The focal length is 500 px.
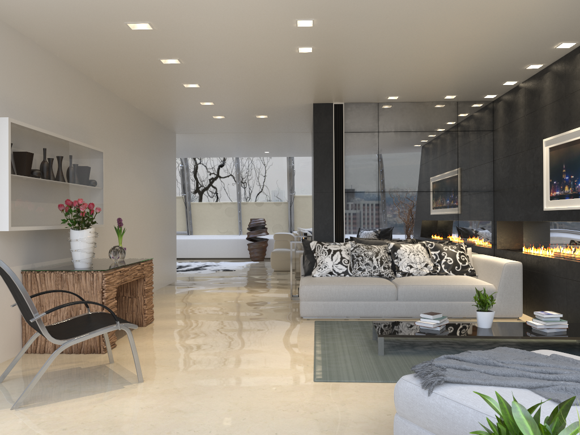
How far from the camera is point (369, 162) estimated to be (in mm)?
7339

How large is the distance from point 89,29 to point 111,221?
282 cm

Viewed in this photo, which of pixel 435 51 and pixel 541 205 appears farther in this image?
pixel 541 205

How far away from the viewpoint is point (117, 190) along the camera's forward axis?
6.84 m

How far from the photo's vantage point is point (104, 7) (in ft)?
13.2

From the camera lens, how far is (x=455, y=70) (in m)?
5.78

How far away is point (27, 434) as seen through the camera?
2.82 metres

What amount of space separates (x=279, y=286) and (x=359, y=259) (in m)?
2.80

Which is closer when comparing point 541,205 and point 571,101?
point 571,101

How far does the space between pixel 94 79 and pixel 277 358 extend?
405 centimetres

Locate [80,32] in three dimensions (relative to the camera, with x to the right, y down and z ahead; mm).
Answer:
(-1902, -1676, 4553)

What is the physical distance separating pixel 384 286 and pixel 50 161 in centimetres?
384

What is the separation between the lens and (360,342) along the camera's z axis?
483 cm

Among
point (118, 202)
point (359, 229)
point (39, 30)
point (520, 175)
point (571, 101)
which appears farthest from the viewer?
point (359, 229)

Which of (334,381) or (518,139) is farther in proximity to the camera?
(518,139)

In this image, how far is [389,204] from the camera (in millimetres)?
7324

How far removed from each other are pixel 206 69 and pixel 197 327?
290 centimetres

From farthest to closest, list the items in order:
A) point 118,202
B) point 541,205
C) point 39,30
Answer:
point 118,202
point 541,205
point 39,30

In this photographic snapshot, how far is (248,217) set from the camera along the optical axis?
50.4ft

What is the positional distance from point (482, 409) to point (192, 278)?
339 inches

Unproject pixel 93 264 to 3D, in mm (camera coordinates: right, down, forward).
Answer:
(-1990, 474, 5093)

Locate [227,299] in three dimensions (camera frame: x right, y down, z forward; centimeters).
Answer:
(-93, 123, 756)

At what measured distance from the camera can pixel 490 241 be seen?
7272 millimetres
